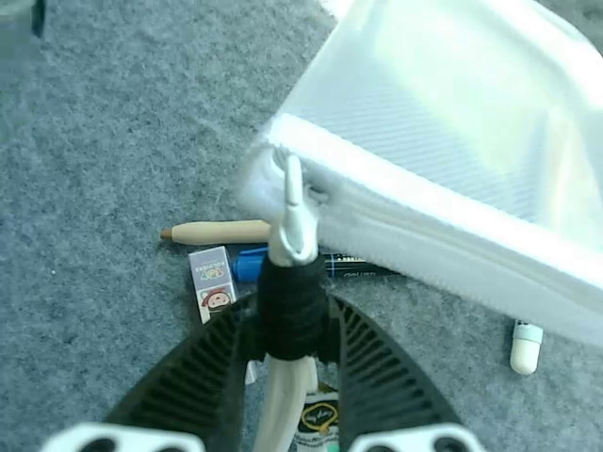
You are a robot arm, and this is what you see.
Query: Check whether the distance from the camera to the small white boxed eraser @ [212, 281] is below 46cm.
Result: Yep.
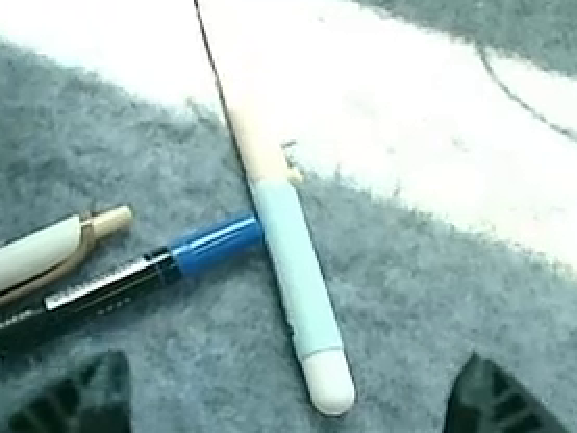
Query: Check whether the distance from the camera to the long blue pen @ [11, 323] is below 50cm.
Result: Yep.
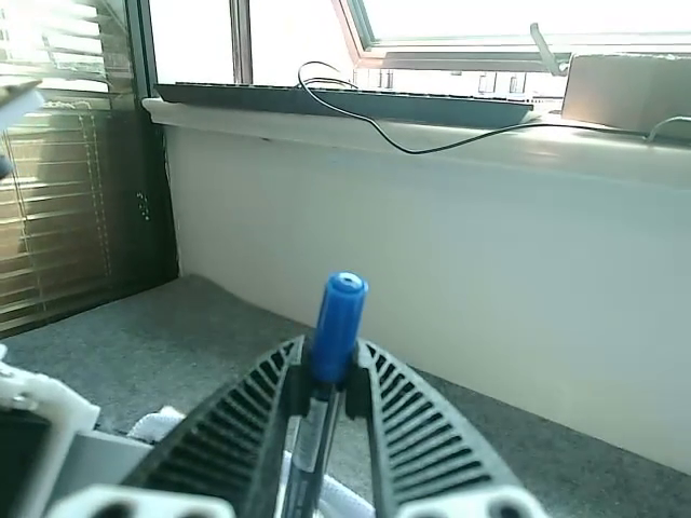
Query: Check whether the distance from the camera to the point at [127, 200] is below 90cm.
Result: Yep.
